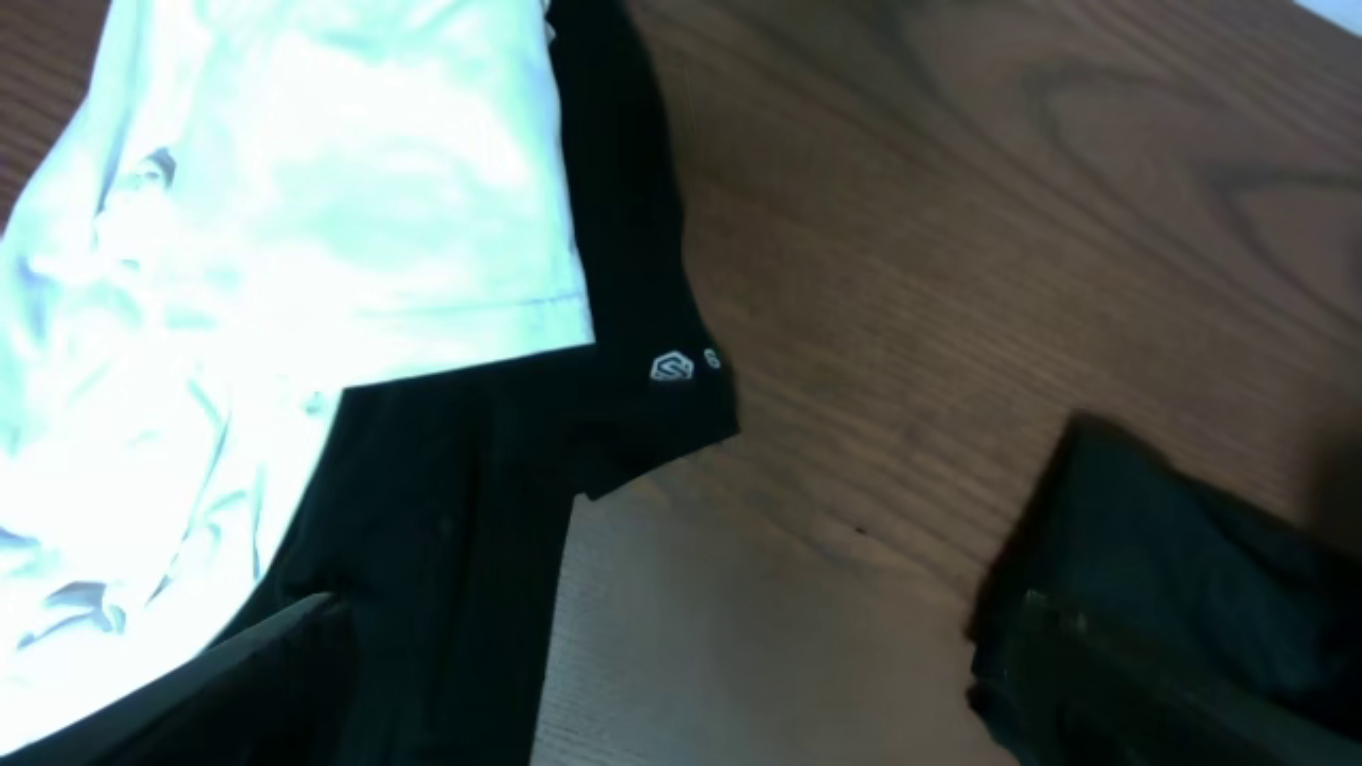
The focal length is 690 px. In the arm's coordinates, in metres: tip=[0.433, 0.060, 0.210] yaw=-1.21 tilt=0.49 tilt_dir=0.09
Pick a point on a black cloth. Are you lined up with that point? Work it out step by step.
Black cloth: pixel (1152, 552)
Where the gripper would land: (616, 474)
Error right in the image ~ 0.269 m
Error up in the image ~ -0.044 m
Image right, in the arm's axes = (cos(yaw), sin(yaw)) = (cos(-1.21), sin(-1.21)) = (0.353, -0.936)
Image up, in the arm's axes = (-sin(yaw), cos(yaw)) = (0.936, 0.353)
Move = error right * image right + error up * image up = 0.269 * (0.353, -0.936) + (-0.044) * (0.936, 0.353) = (0.054, -0.267) m
Goal = tip + move = (0.433, 0.060) + (0.054, -0.267) = (0.487, -0.207) m
Distance to move = sqrt(0.054**2 + (-0.267)**2) = 0.272 m
Lined up (within 0.02 m)? 0.272 >= 0.02, so no
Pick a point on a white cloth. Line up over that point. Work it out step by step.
White cloth: pixel (286, 241)
Where the gripper would land: (616, 474)
Error right in the image ~ -0.128 m
Error up in the image ~ 0.090 m
Image right, in the arm's axes = (cos(yaw), sin(yaw)) = (cos(-1.21), sin(-1.21)) = (0.353, -0.936)
Image up, in the arm's axes = (-sin(yaw), cos(yaw)) = (0.936, 0.353)
Move = error right * image right + error up * image up = -0.128 * (0.353, -0.936) + 0.090 * (0.936, 0.353) = (0.039, 0.152) m
Goal = tip + move = (0.433, 0.060) + (0.039, 0.152) = (0.472, 0.212) m
Distance to move = sqrt(0.039**2 + 0.152**2) = 0.157 m
Lined up already (within 0.02 m)? 0.157 >= 0.02, so no
